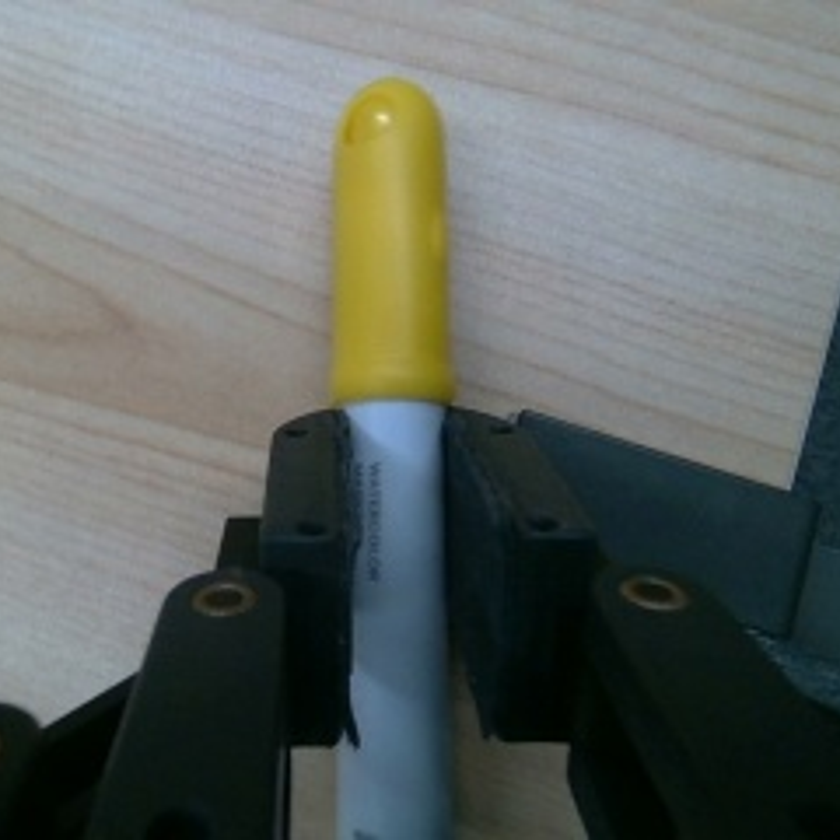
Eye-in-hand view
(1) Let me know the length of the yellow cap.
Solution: Estimated 40 mm.
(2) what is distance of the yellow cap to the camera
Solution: Around 89 mm.
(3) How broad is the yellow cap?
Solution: That'd be about 13 mm.
